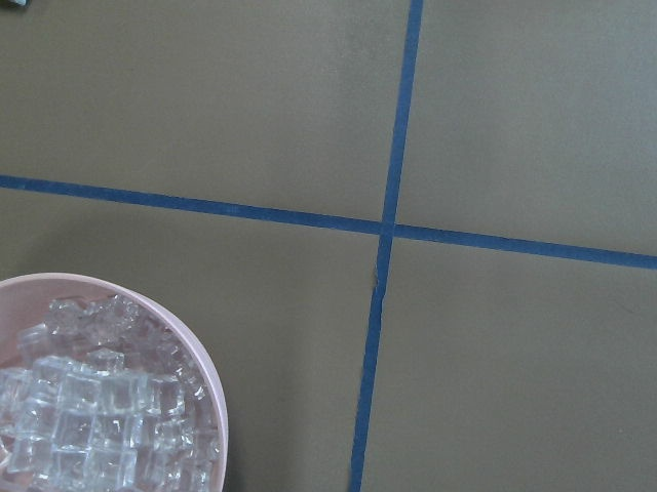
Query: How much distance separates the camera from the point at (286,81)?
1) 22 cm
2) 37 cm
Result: 2
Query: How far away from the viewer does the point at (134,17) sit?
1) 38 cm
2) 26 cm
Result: 1
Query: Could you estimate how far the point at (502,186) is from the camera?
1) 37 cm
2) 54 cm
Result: 1
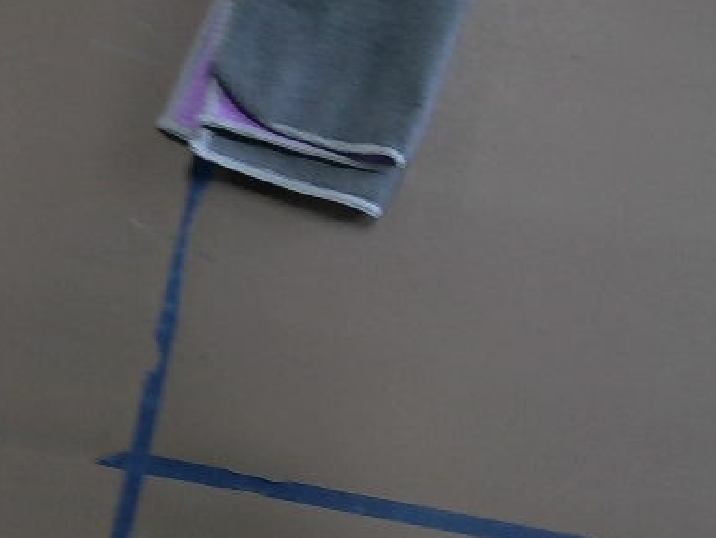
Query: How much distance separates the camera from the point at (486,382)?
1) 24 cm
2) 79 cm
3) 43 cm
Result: 3
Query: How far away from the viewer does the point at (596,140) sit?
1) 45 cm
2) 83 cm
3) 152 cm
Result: 1
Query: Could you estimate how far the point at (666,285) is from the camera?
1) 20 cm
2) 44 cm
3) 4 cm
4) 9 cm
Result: 2
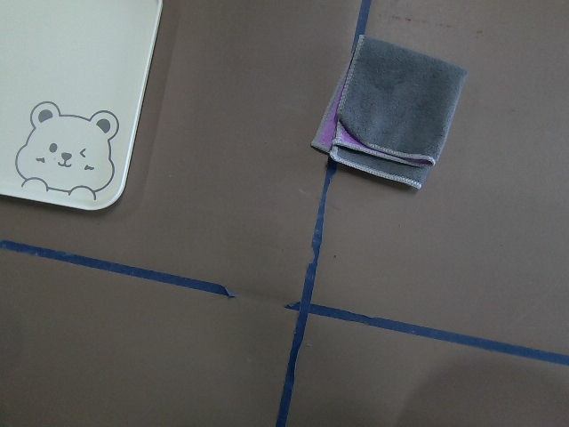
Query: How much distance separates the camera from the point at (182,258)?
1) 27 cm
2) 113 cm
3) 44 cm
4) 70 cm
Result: 3
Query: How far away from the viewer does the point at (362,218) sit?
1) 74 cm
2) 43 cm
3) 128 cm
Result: 2
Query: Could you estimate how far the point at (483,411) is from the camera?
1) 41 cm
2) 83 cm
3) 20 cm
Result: 1
